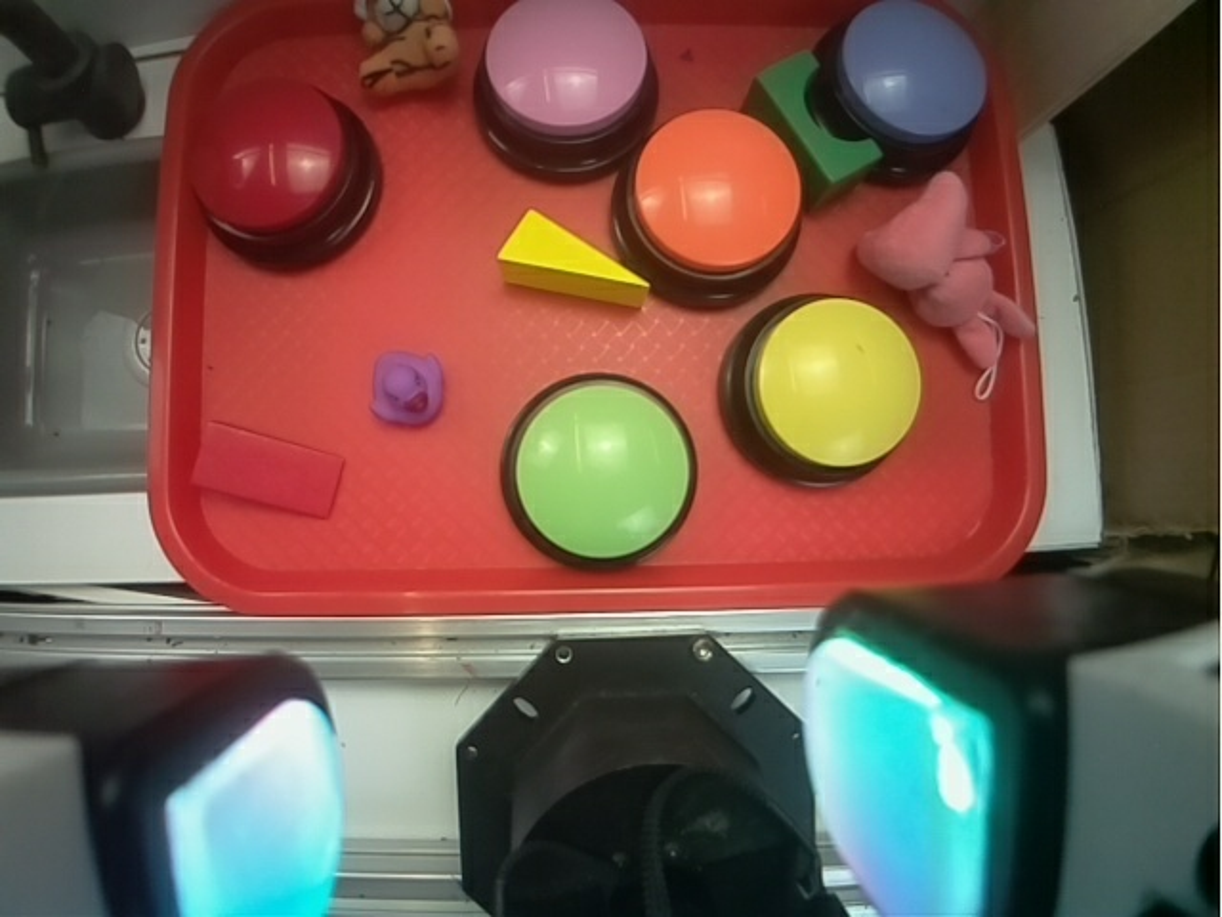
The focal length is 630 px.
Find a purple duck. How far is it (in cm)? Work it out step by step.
Position in the image: (407, 388)
Opposite edges: (372, 387), (442, 391)
Span in pixels = sqrt((442 - 372)**2 + (391 - 387)**2) = 70 px
Real span ~ 3.1 cm
Depth = focal length * real span / span in pixels = 630 * 3.1 / 70 = 27.9 cm
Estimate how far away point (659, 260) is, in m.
0.263
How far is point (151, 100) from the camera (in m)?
0.298
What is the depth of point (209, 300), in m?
0.285
